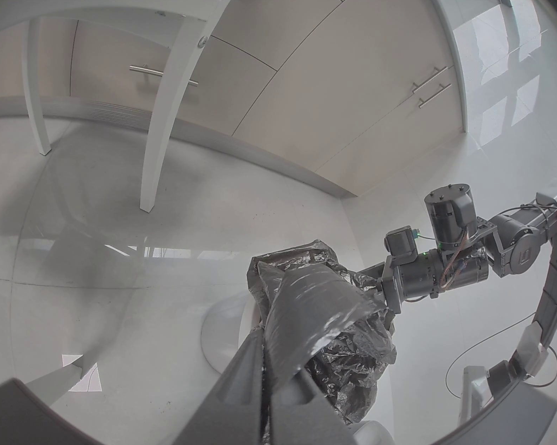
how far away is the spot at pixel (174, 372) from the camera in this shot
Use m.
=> 0.243 metres
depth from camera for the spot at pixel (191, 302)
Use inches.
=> 13.3 inches
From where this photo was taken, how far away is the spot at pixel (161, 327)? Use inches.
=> 10.8 inches
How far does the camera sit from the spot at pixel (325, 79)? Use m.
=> 0.404 metres
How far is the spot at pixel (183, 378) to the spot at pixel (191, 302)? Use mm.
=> 158 millimetres
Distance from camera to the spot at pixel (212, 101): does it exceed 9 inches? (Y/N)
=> Y
